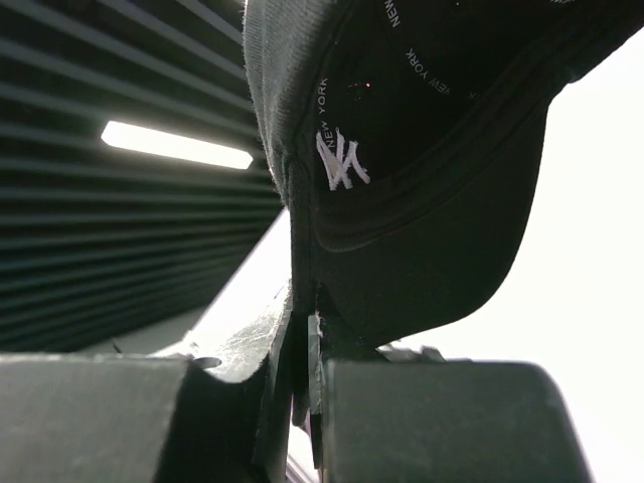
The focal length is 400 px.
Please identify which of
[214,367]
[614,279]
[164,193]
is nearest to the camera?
[214,367]

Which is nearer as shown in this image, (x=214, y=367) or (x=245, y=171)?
(x=214, y=367)

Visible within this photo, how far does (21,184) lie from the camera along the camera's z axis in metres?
1.744

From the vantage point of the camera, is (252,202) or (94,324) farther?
(252,202)

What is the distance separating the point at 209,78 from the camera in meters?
2.148

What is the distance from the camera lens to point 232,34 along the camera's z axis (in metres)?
2.036

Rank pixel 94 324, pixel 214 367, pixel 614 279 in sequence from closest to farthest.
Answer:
pixel 214 367 → pixel 614 279 → pixel 94 324

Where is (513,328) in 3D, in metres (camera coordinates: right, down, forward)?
(0.352, 0.149, 0.720)

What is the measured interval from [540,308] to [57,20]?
1768 millimetres

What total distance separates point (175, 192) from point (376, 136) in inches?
102.32

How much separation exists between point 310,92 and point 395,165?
0.118 metres

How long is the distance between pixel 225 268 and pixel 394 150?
393.6 centimetres

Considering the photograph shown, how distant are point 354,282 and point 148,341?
383.4cm

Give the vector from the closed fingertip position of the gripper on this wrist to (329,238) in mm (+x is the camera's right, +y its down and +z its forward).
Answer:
(9, -20, 20)

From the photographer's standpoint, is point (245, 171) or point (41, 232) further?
point (245, 171)

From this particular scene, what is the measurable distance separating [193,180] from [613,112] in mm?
2413

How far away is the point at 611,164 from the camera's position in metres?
0.647

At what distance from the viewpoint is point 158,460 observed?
0.029 meters

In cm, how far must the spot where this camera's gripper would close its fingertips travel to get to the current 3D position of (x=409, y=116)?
10.9

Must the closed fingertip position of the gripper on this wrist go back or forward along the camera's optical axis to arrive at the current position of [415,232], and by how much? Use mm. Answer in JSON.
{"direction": "forward", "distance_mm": 49}

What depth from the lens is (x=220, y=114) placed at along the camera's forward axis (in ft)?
7.873

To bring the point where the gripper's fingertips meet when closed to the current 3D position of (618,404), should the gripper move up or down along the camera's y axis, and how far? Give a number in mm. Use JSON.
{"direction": "down", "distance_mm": 247}

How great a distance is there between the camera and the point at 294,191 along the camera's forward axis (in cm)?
10.3

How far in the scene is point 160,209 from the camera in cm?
259.7

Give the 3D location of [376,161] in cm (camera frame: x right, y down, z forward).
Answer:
(2.7, -4.2, 19.4)

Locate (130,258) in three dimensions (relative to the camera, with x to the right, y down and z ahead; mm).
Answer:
(-1341, 73, 2736)

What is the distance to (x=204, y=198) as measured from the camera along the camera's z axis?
9.403 ft
